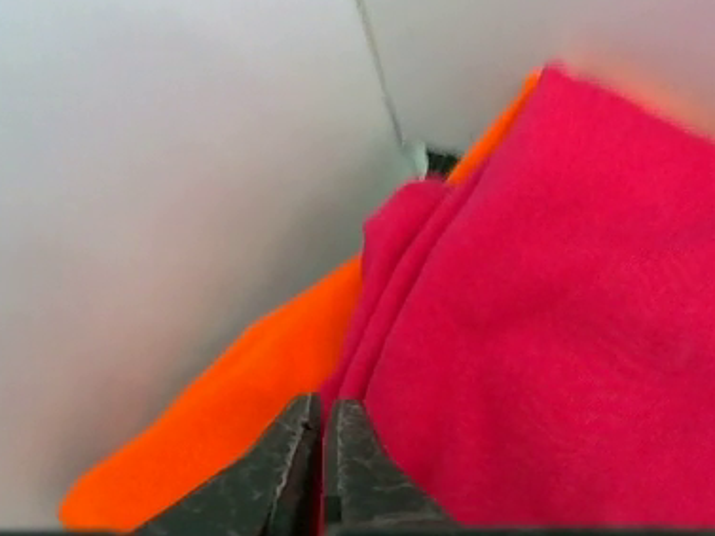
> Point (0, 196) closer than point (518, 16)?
Yes
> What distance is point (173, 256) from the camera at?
20.7 centimetres
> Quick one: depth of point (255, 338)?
20.6 centimetres
